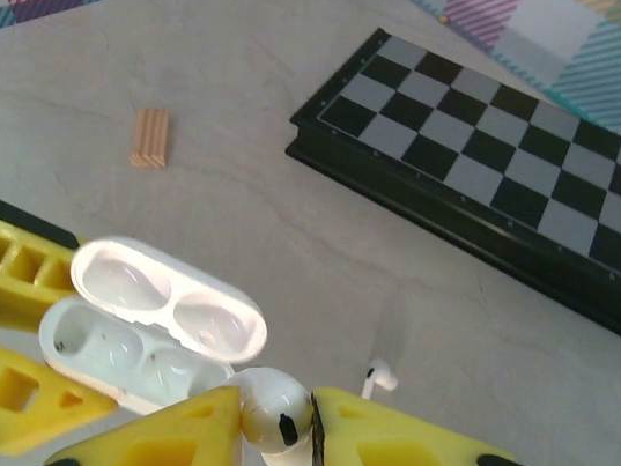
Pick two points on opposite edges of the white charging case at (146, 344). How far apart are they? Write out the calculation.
True size ≈ 4.6 cm
Endpoints: (118, 401), (187, 265)
Apparent size = sqrt((187 - 118)^2 + (401 - 265)^2) = 153 px
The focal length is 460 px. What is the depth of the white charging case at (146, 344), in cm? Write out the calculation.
Depth = focal length * true size / apparent size = 460 * 4.6 / 153 = 13.8 cm
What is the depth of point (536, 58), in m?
0.532
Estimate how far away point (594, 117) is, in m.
0.507
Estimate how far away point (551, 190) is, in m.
0.374
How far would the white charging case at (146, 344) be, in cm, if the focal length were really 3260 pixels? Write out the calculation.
Depth = focal length * true size / apparent size = 3260 * 4.6 / 153 = 98.0 cm
